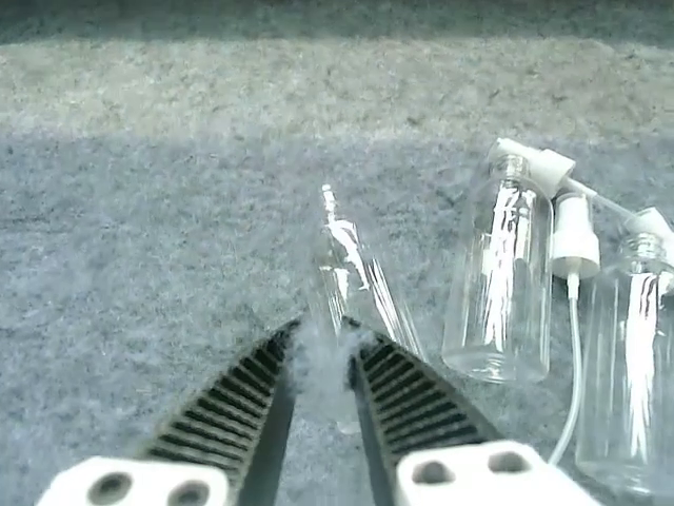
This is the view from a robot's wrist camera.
Do you think the spot at (x=635, y=444) or the spot at (x=433, y=69) is closer to the camera? The spot at (x=635, y=444), by the look of it.
From the camera's point of view, which is nearer: the spot at (x=87, y=337) or the spot at (x=487, y=113)? Should be the spot at (x=87, y=337).
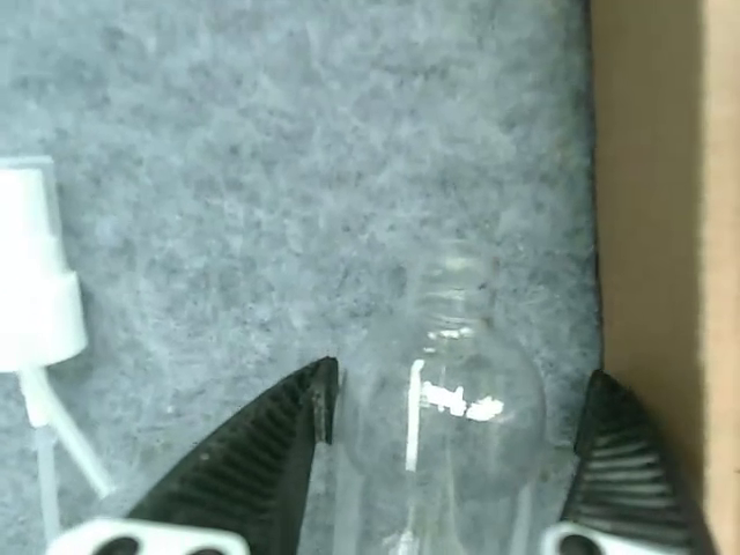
Do you think the spot at (x=510, y=276) or the spot at (x=275, y=512) is closer to the camera? The spot at (x=275, y=512), by the look of it.
From the camera's point of view, which is nearer: the spot at (x=672, y=118) or the spot at (x=244, y=367)? Should be the spot at (x=672, y=118).
